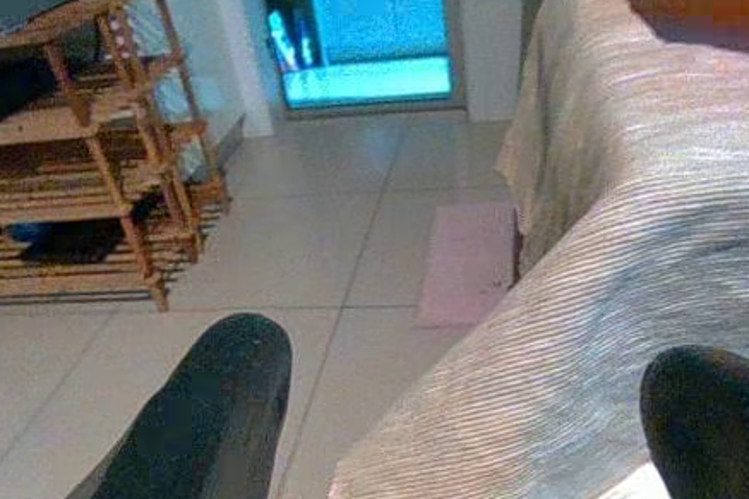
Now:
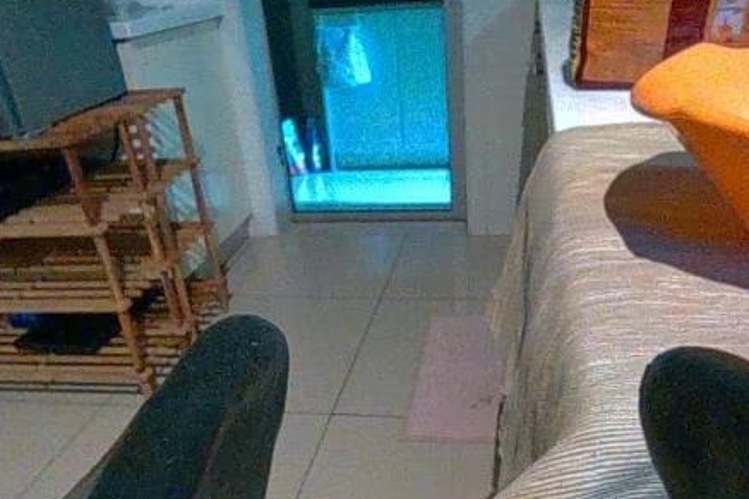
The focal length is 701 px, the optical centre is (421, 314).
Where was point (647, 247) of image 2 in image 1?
[678, 35]
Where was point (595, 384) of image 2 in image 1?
[635, 143]
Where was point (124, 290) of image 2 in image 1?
[123, 194]
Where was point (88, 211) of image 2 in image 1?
[77, 113]
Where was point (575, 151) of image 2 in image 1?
out of view
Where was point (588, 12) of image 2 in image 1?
out of view
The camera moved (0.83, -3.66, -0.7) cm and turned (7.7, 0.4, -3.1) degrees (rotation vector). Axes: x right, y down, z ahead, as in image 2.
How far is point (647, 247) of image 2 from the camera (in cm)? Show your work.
Same point in image 1: (678, 35)
Lens distortion: small
Without the rotation = (678, 35) rotated by (-7.7, -0.4, 3.1) degrees = (674, 153)
Parallax in y = 153 − 247 = -94 px
Pixels from centre = 153 − 314 = -161 px
Depth = (focal length × move down − pixels from centre × move ahead) / parallax = (701 × (-3.66) − (-161) × (-0.7)) / (-94) = (-2565.66 − 112.7) / (-94) = -2678.36 / (-94) = 28.5 cm
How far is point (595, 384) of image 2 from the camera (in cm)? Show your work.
Same point in image 1: (635, 143)
Lens distortion: small
Without the rotation = (635, 143) rotated by (-7.7, -0.4, 3.1) degrees = (631, 252)
Parallax in y = 252 − 384 = -132 px
Pixels from centre = 252 − 314 = -62 px
Depth = (focal length × move down − pixels from centre × move ahead) / parallax = (701 × (-3.66) − (-62) × (-0.7)) / (-132) = (-2565.66 − 43.4) / (-132) = -2609.06 / (-132) = 19.8 cm
